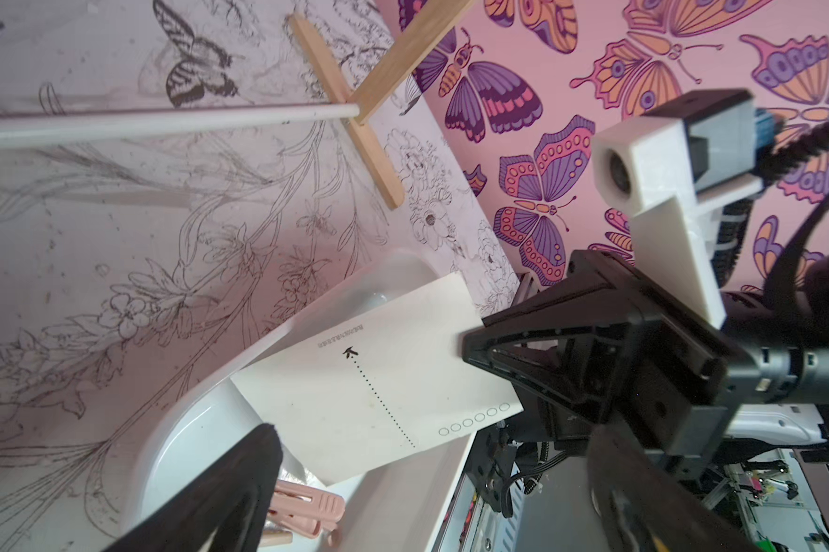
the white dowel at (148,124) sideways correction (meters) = 0.184 to the left
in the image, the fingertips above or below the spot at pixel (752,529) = above
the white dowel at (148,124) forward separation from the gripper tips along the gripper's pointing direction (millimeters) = 156
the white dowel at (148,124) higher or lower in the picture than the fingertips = higher
